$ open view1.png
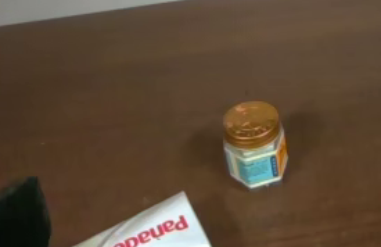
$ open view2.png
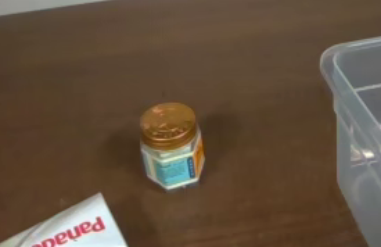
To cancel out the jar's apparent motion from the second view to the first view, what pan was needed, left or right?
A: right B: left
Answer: A: right
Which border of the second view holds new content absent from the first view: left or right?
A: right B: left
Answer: A: right
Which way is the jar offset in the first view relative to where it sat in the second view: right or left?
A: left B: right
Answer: B: right
